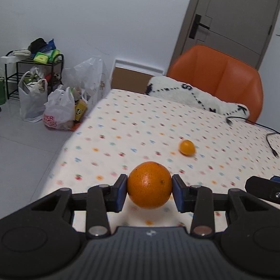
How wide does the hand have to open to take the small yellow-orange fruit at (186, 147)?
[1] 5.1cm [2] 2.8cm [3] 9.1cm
2
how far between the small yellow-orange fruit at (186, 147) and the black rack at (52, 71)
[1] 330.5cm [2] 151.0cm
2
